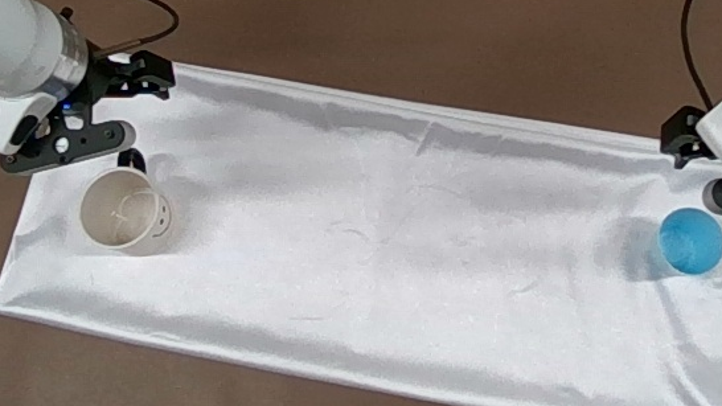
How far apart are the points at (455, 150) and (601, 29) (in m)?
0.253
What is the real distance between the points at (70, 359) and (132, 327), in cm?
8.2
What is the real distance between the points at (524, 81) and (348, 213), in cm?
27.9
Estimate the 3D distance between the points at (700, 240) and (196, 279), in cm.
59.7
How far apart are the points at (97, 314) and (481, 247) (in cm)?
45.7
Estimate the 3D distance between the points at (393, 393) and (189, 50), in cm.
50.1
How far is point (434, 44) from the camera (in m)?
1.139
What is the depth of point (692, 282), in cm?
101.9
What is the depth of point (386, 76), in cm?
112.3
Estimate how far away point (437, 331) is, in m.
1.011
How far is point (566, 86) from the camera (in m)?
1.110
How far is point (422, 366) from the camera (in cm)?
99.3
